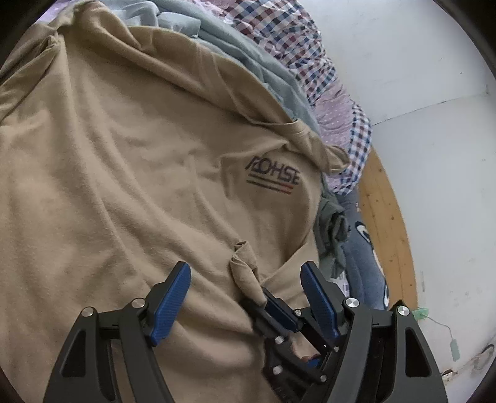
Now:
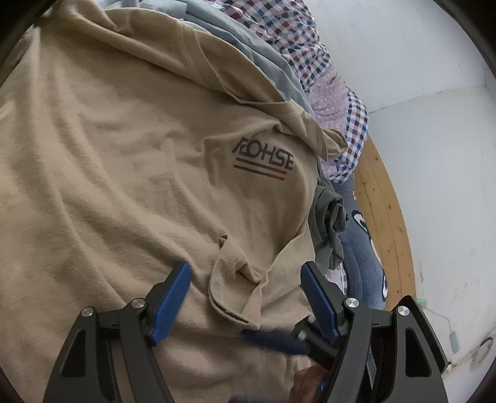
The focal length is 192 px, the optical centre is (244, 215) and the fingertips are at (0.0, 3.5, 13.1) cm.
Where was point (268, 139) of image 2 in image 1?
[277, 157]
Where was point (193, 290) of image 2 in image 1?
[212, 287]
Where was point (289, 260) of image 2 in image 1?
[295, 267]
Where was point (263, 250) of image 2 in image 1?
[271, 256]
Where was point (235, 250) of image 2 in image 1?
[248, 255]
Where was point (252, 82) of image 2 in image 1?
[263, 104]
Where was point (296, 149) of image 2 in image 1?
[302, 166]
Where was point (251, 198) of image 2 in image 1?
[261, 210]
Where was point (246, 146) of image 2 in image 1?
[258, 164]
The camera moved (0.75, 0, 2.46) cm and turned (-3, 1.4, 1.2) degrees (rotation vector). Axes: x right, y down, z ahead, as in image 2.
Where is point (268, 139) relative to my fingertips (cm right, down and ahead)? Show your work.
Match in image 1: (277, 157)
Lens distortion: small
Without the rotation = (277, 157) rotated by (3, -1.4, -1.2) degrees = (271, 145)
Shift in y = 145 − 139 = 6 px, too small to triangulate
Estimated depth ≈ 20.7 cm
Right of the camera ≈ 2.8 cm
Down from the camera ≈ -8.7 cm
Offset = (right, down, depth) − fingertips = (2.8, -8.7, 20.7) − (0.0, 3.5, 13.1) = (2.8, -12.2, 7.6) cm
Between the fingers? no
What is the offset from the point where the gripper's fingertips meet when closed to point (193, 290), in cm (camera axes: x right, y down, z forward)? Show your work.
Match in image 1: (212, 287)
Lens distortion: too large to triangulate
Estimated depth ≈ 11.7 cm
Right of the camera ≈ -3.4 cm
Down from the camera ≈ 5.0 cm
Offset = (right, down, depth) − fingertips = (-3.4, 5.0, 11.7) − (0.0, 3.5, 13.1) = (-3.4, 1.5, -1.4) cm
Between the fingers? maybe
